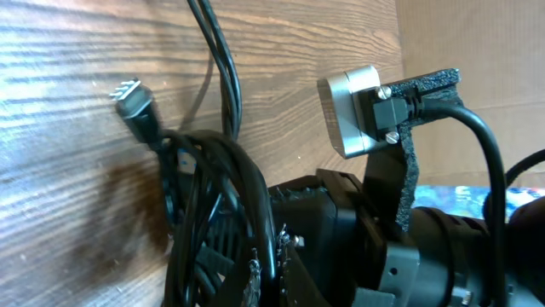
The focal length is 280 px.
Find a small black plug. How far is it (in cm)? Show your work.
Position in the image: (148, 130)
Edges: (121, 84), (161, 139)
Size in the image = √((161 - 121)² + (139 - 84)²) = 68 px
Physical size ≈ 3.6 cm
Distance from the camera = focal length · physical size / size in the image = 280 · 3.6 / 68 = 14.8 cm
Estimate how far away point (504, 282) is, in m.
0.13
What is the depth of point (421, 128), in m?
0.79
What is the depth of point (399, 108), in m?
0.12
